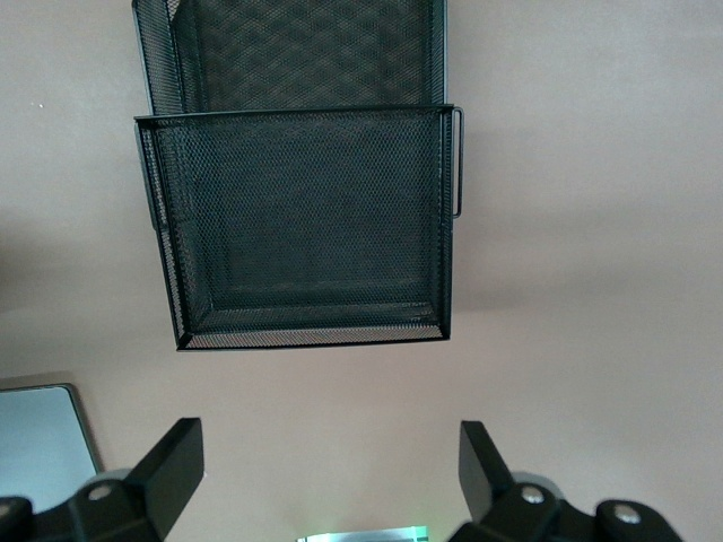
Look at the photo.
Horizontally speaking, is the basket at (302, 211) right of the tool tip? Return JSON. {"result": false}
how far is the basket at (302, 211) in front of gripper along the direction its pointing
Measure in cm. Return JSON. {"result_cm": 33.9}
